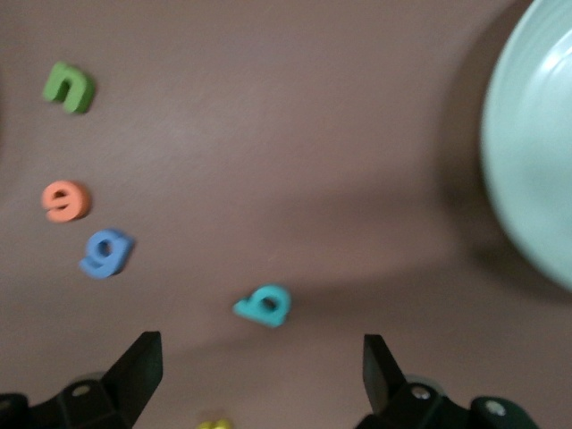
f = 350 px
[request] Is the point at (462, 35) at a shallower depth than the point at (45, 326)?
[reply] Yes.
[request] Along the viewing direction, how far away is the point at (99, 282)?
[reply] 23.5 centimetres.
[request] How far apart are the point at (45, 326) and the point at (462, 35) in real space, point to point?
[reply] 33.1 centimetres.
